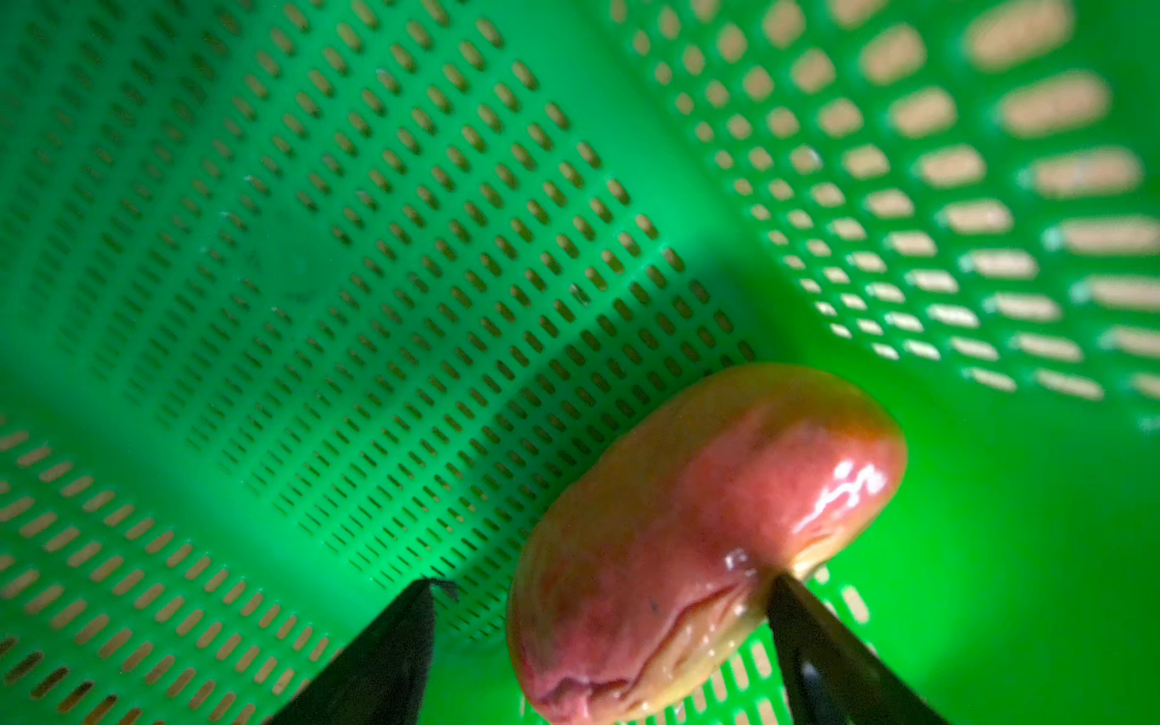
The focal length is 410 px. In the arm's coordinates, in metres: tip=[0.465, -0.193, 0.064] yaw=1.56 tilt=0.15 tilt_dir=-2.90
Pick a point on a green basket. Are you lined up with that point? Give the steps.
Green basket: pixel (384, 240)
Spot straight below the gripper: (594, 596)
Error right in the picture ≈ -0.060 m
Error up in the picture ≈ 0.073 m
Picture right, in the arm's axes = (cos(yaw), sin(yaw)) = (cos(1.56), sin(1.56)) = (0.011, 1.000)
Picture up, in the arm's axes = (-sin(yaw), cos(yaw)) = (-1.000, 0.011)
Move = error right · picture right + error up · picture up = -0.060 · (0.011, 1.000) + 0.073 · (-1.000, 0.011) = (-0.074, -0.059) m
Goal = tip + move = (0.465, -0.193) + (-0.074, -0.059) = (0.391, -0.252) m
Length of the move = √((-0.074)² + (-0.059)²) = 0.095 m
Lined up (within 0.02 m)? 0.095 ≥ 0.02, so no
